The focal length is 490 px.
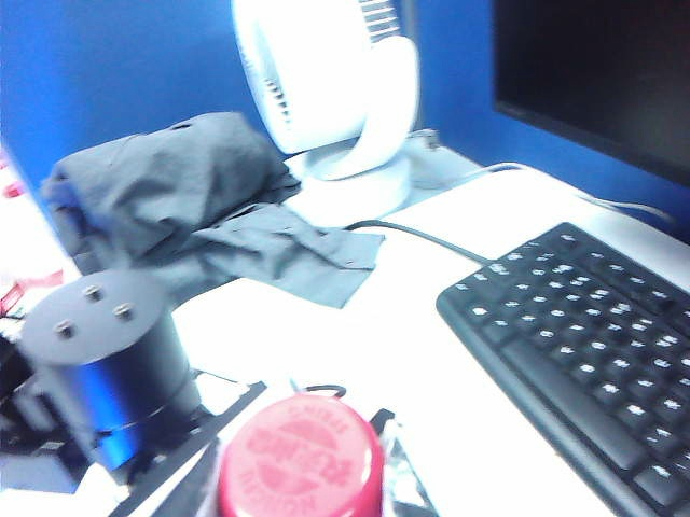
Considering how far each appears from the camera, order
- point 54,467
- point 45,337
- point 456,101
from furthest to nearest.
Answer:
point 456,101
point 54,467
point 45,337

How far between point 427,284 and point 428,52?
389mm

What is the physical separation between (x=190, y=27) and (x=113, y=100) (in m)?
0.122

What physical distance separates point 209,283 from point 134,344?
12.36 inches

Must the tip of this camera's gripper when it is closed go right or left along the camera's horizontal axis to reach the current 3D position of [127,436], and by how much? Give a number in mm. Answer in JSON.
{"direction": "left", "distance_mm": 90}

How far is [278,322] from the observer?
448 mm

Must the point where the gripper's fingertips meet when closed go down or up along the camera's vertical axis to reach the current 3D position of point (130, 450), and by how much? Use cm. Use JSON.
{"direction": "down", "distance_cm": 5.1}

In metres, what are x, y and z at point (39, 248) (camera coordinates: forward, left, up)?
(0.595, 0.376, 0.011)

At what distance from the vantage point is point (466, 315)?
0.395m

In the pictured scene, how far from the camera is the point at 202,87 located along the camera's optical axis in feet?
1.989

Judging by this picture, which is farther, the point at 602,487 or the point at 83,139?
the point at 83,139

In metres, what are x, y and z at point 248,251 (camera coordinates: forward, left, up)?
(0.488, 0.102, 0.005)

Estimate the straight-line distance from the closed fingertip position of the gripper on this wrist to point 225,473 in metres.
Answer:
0.018

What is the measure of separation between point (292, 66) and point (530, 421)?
0.381m

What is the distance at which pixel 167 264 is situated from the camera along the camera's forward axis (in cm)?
50.5

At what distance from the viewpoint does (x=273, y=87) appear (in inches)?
21.44

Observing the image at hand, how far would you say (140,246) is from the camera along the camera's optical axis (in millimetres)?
490

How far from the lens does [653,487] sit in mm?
269

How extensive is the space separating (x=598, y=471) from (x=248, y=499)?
27.9 cm

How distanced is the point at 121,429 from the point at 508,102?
1.160ft

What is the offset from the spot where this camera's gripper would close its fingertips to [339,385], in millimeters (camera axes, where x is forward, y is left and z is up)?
(286, 1, -63)

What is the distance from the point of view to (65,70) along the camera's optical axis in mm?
531

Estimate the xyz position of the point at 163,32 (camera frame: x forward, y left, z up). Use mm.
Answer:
(556, 212, 253)

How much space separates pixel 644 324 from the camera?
0.341m

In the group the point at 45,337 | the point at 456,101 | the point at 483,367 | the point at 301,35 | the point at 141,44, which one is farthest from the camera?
the point at 456,101

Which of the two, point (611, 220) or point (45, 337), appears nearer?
point (45, 337)

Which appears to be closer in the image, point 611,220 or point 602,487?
point 602,487
